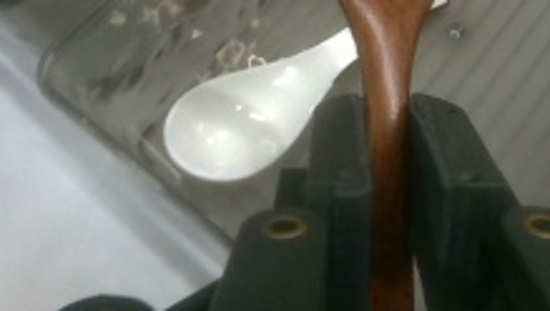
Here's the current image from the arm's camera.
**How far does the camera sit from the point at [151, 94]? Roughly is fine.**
Roughly 9 inches

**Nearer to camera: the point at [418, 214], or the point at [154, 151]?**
The point at [418, 214]

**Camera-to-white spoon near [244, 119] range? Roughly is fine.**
Roughly 8 inches

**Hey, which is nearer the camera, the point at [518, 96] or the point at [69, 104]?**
The point at [69, 104]

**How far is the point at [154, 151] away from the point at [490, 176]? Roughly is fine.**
Roughly 7 inches

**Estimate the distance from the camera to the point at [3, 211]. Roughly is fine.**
Roughly 9 inches

